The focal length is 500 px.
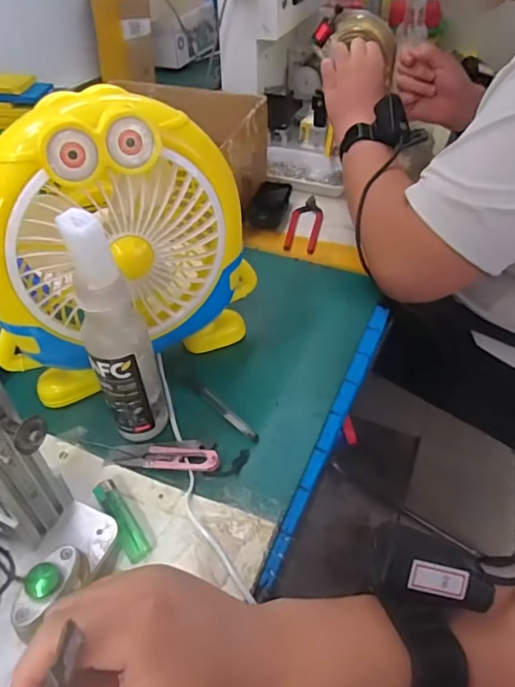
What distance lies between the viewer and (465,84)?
748mm

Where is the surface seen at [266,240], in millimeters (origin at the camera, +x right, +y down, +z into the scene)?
(12, -147, 708)

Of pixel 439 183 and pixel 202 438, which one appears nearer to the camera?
pixel 202 438

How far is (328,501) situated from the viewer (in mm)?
1160

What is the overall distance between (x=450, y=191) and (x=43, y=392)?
1.540ft

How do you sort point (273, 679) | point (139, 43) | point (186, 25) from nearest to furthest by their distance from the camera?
point (273, 679) → point (139, 43) → point (186, 25)

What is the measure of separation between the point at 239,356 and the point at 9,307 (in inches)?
9.39

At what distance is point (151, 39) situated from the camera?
1099mm

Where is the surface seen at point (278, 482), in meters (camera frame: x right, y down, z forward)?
(0.018, 0.120, 0.431)

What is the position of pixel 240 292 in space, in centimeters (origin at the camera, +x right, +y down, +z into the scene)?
(-1.8, -5.6, 54.3)

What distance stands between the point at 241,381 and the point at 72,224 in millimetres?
260

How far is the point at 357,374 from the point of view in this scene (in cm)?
52.0

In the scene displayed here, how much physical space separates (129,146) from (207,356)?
0.802 feet

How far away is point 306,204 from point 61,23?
0.69 m

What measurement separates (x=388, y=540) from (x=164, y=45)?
1252mm

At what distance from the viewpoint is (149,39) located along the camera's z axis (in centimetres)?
110.0

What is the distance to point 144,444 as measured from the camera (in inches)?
18.48

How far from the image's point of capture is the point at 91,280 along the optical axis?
1.180 ft

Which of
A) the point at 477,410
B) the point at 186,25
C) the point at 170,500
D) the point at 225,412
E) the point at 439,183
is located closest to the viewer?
the point at 170,500

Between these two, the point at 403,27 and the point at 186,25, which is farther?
the point at 186,25

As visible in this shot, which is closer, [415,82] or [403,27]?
[415,82]

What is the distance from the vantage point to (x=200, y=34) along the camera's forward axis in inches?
48.41

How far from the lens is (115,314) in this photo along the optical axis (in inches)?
14.90
